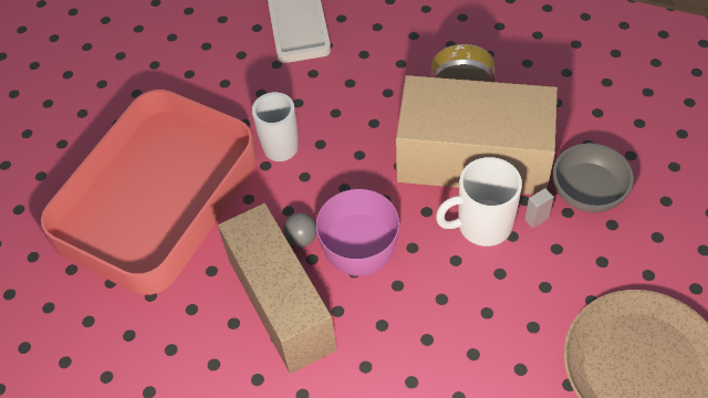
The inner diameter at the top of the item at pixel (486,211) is 6.6 centimetres.
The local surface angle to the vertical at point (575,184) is 90°.
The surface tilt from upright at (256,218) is 90°.
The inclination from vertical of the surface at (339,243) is 90°.
